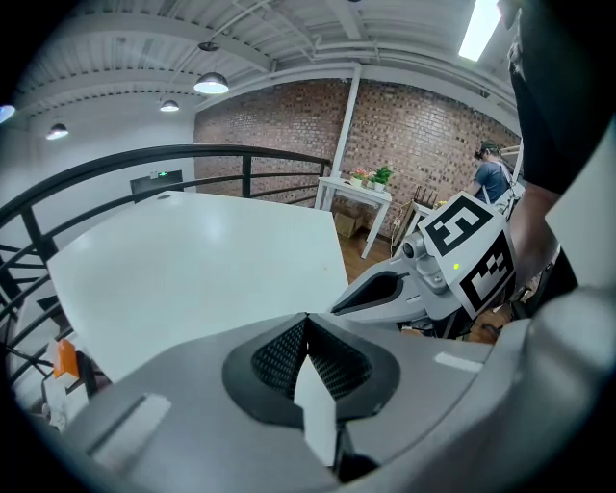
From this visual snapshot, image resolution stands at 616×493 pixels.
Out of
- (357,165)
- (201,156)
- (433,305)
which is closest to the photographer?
(433,305)

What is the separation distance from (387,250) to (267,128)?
3.260 m

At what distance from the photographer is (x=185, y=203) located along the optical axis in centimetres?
43.5

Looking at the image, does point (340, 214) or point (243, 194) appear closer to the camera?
point (243, 194)

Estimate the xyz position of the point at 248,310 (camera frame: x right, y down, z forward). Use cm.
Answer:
(-8.1, 9.1, 18.0)

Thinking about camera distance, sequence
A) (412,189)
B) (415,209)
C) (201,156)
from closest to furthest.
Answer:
(201,156) < (415,209) < (412,189)

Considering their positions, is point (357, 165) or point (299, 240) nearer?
point (299, 240)

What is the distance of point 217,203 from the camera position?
1.533 feet

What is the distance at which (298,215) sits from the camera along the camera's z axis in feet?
1.585

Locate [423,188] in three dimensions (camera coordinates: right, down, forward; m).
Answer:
(1.635, -0.793, 1.690)

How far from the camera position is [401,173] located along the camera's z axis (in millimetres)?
1774

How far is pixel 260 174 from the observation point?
3.961 feet

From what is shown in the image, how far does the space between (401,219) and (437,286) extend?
2360 millimetres

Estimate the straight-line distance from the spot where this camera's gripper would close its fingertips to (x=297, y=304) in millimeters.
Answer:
101

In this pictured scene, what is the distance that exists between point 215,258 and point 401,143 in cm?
247.0

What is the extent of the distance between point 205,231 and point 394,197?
7.734 ft

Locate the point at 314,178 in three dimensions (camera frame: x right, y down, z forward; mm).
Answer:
(106, -1175, 2492)

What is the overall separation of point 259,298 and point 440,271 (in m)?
0.219

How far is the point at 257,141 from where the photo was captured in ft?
8.956

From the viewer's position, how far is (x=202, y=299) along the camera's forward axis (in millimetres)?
175

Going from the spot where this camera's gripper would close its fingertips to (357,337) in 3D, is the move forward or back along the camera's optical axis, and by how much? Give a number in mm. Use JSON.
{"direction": "back", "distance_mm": 43}

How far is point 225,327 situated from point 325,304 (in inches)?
5.53

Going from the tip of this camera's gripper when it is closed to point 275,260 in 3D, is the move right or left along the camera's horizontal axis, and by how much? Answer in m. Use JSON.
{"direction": "left", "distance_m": 0.071}

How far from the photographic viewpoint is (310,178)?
252.7 cm

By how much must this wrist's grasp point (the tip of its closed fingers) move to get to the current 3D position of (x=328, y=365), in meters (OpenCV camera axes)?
(0.005, 0.024, -0.034)

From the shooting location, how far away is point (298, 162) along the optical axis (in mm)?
2508

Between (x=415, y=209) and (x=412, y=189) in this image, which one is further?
(x=412, y=189)
